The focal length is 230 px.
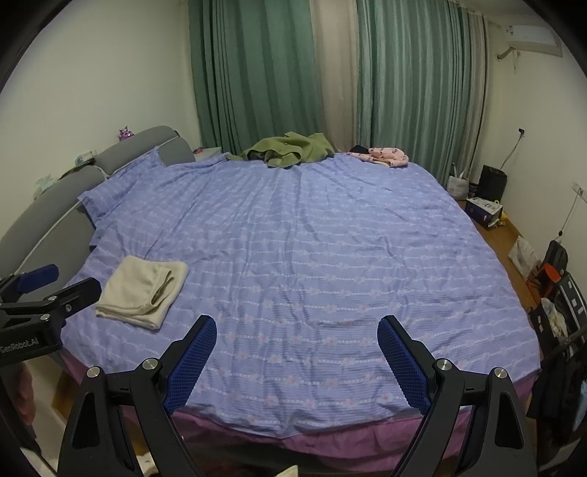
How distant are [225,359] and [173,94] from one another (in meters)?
2.520

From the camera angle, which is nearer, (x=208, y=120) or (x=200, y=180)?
(x=200, y=180)

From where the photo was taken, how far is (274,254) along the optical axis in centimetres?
73.9

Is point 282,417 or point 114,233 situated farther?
point 114,233

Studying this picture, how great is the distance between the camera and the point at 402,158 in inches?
54.48

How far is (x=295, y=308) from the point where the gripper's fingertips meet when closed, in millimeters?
462

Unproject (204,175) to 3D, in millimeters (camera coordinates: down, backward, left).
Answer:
(-478, -1278, 570)

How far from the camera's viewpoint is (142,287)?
1.941 feet

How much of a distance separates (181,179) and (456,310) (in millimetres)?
1403

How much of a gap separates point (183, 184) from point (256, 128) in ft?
4.869

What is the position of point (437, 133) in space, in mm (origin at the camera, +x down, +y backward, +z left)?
(-1321, -1897, -1567)

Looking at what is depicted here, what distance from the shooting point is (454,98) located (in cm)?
156.5

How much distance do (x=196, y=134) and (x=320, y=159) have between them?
179.8 centimetres

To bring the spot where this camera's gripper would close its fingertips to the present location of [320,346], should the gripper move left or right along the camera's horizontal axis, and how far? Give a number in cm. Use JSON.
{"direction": "right", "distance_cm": 5.6}

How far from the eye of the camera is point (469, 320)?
1.627 feet

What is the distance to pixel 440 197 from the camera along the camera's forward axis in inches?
41.98

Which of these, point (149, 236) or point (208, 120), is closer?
point (149, 236)

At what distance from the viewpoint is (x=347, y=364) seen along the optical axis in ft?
1.493

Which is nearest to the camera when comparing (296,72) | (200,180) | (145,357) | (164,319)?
(145,357)

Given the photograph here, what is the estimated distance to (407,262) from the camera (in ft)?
2.243

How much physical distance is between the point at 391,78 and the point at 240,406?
2643 mm

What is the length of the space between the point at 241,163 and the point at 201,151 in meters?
1.061

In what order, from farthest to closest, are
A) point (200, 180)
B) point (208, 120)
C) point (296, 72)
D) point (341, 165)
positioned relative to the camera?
point (208, 120), point (296, 72), point (341, 165), point (200, 180)

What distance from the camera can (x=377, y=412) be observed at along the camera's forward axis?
36.9cm

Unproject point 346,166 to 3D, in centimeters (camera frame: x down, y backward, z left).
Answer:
(-54.5, -134.2, -31.4)

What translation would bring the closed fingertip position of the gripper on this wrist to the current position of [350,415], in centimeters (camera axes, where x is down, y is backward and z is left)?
(29.8, -23.8, -11.0)

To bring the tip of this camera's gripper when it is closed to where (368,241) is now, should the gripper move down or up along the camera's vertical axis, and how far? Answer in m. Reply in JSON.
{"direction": "up", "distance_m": 0.074}
